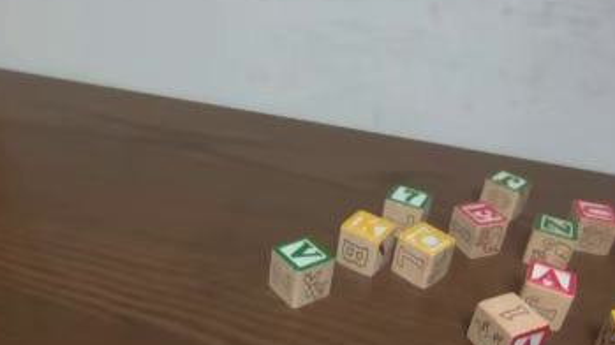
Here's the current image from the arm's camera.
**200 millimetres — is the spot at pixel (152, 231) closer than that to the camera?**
no

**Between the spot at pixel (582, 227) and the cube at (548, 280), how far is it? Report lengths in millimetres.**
Estimated: 107 millimetres.

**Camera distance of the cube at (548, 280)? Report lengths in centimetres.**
I'd say 36.4 centimetres.

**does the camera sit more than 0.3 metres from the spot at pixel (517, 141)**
yes

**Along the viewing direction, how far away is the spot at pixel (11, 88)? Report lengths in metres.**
It's about 0.639 metres away.

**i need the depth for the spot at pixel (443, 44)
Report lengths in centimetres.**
Approximately 57.7 centimetres.

